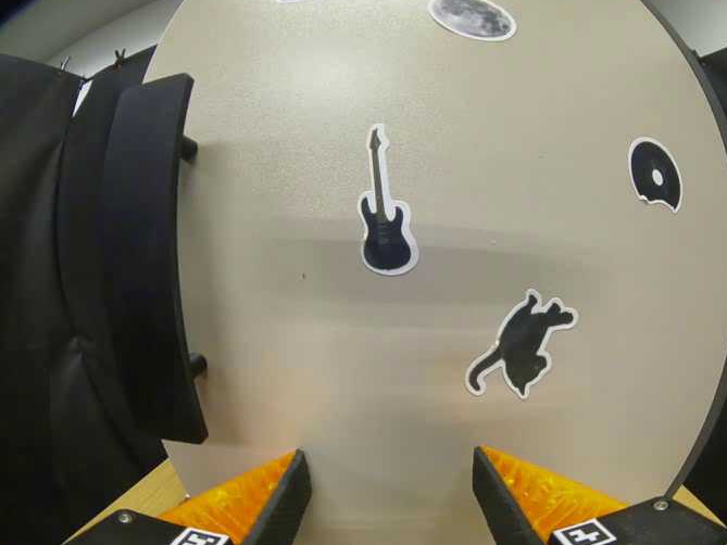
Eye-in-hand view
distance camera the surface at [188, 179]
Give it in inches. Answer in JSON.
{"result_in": 5.2}
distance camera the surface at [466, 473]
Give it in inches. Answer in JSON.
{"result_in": 5.4}
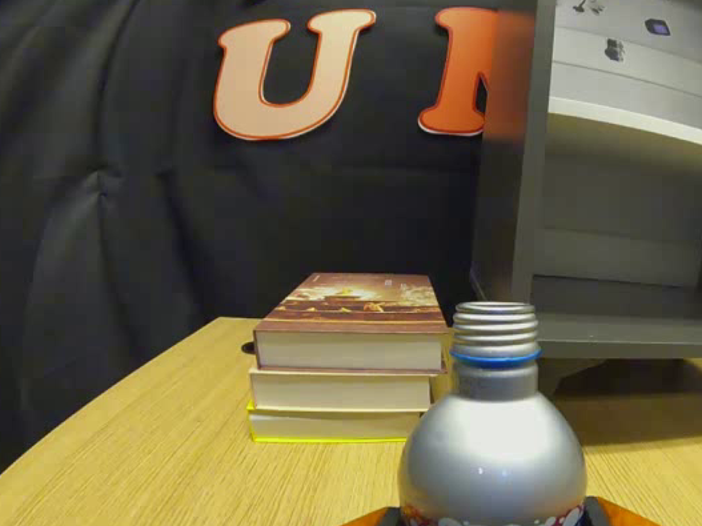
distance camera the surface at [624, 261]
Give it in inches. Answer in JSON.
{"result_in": 5.3}
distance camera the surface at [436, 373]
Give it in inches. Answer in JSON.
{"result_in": 4.0}
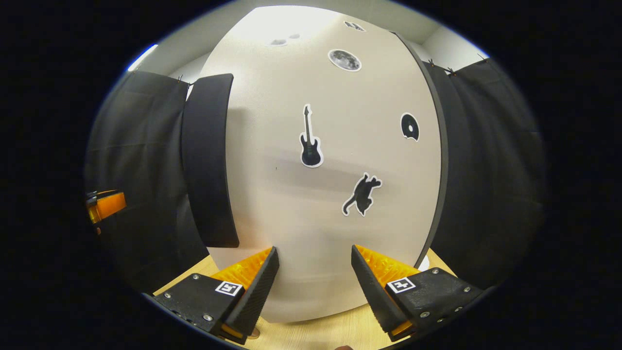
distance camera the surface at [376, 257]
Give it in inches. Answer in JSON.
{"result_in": 4.5}
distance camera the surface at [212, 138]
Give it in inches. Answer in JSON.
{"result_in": 3.9}
